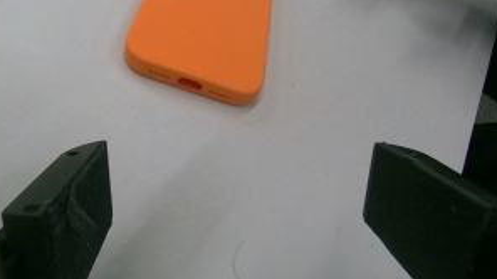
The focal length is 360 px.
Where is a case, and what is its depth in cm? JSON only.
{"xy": [204, 27], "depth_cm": 20.0}
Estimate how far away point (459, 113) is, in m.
0.244
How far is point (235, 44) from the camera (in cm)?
20.0
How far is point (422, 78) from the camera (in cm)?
25.4
